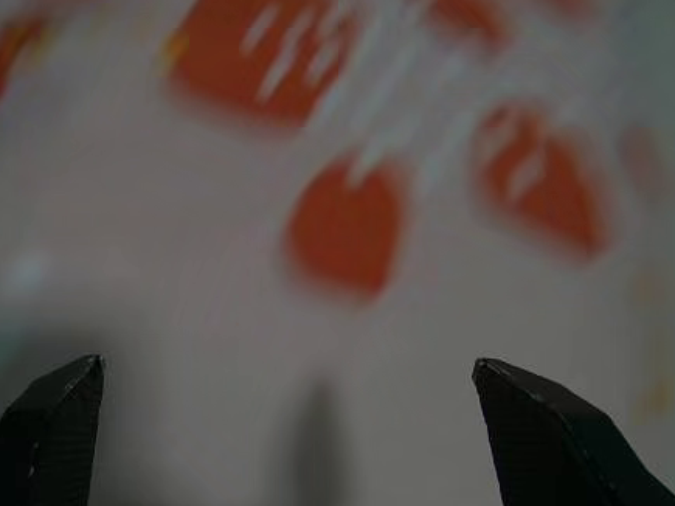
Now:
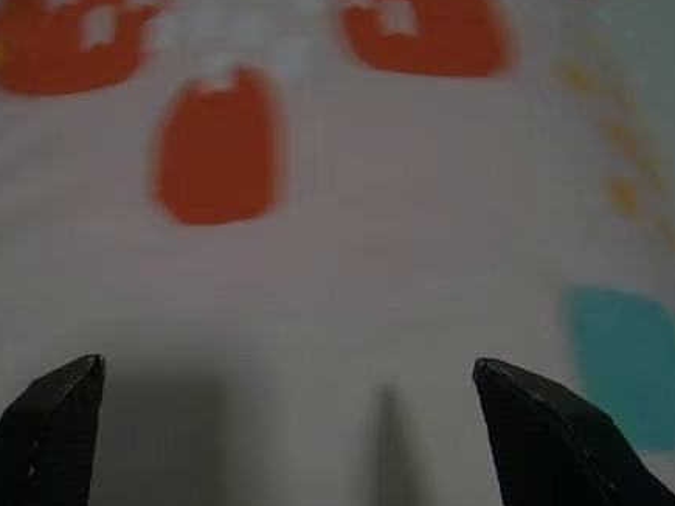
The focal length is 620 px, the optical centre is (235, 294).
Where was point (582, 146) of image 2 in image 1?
[633, 349]
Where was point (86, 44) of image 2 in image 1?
[260, 85]
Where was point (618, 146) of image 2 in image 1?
[657, 359]
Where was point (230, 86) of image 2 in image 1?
[372, 176]
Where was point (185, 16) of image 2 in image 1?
[351, 97]
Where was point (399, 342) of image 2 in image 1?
[441, 458]
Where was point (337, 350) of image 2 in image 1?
[390, 444]
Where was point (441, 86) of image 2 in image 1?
[541, 251]
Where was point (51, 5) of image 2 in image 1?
[240, 36]
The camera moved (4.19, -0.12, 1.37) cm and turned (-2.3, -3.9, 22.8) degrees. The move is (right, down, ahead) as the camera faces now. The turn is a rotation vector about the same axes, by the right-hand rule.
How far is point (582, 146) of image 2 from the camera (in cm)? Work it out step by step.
Same point in image 1: (633, 349)
Lens distortion: small
With the camera's turn undone = (633, 349) rotated by (2.3, 3.9, -22.8) degrees = (680, 152)
Disparity in x = 680 - 582 = 98 px
Pixels from centre = 680 - 235 = 445 px
Depth = (focal length · move right - pixels from centre · move ahead) / disparity = (620 · 4.19 - 445 · 1.37) / 98 = (2597.8 - 609.65) / 98 = 1988.15 / 98 = 20.3 cm
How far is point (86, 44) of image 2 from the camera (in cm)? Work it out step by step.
Same point in image 1: (260, 85)
Lens distortion: small
With the camera's turn undone = (260, 85) rotated by (2.3, 3.9, -22.8) degrees = (213, 56)
Disparity in x = 213 - 86 = 127 px
Pixels from centre = 213 - 235 = -22 px
Depth = (focal length · move right - pixels from centre · move ahead) / disparity = (620 · 4.19 - (-22) · 1.37) / 127 = (2597.8 - (-30.14)) / 127 = 2627.94 / 127 = 20.7 cm
